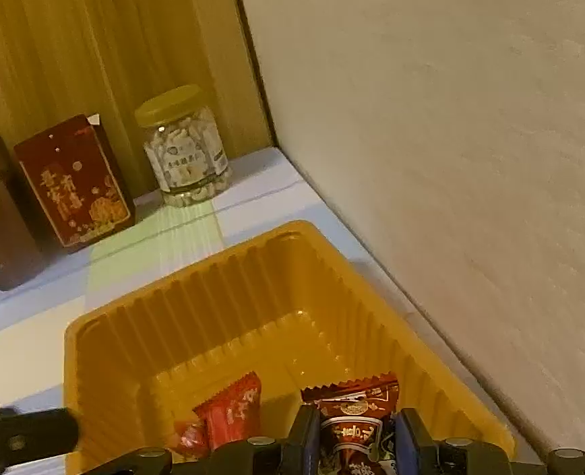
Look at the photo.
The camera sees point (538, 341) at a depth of 0.220m.
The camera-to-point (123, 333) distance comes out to 0.378m.
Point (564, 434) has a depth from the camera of 0.215m.
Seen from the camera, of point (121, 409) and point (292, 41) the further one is point (292, 41).
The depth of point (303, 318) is 0.403m.
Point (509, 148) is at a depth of 0.195m.
